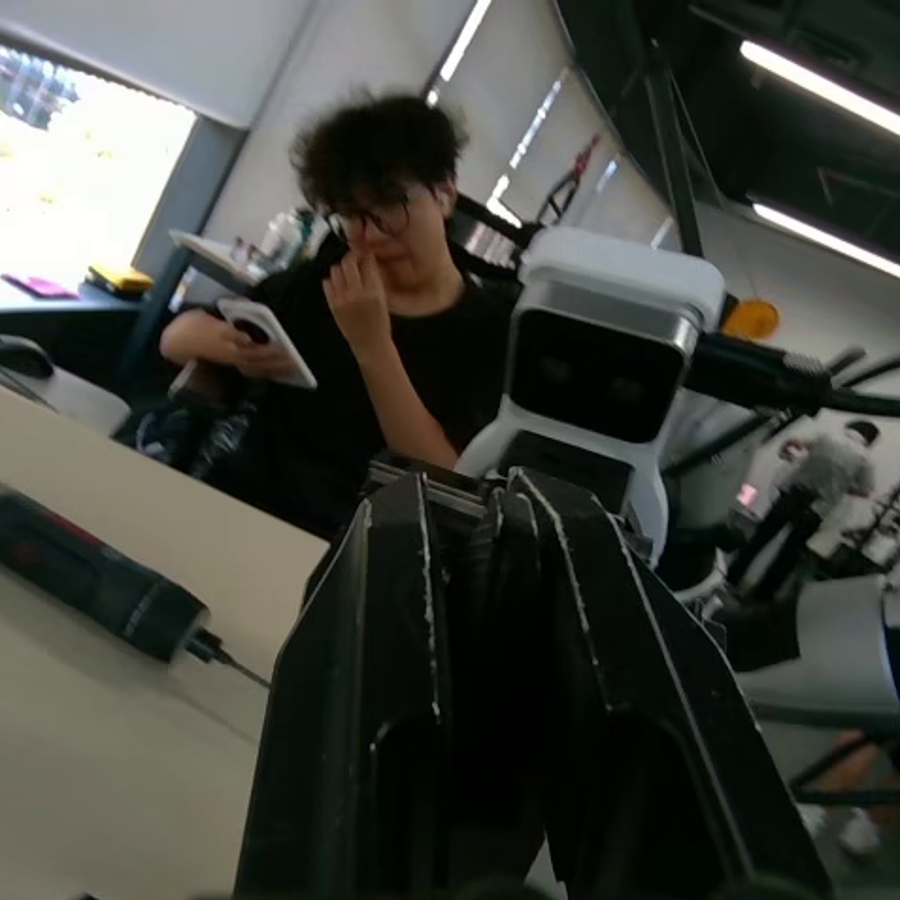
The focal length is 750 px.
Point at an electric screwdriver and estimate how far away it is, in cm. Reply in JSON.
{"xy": [61, 555], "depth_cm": 39.1}
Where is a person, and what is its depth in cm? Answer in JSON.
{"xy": [389, 302], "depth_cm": 107.4}
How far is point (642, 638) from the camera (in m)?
0.063
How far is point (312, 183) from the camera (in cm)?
96.2
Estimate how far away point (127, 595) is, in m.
0.385
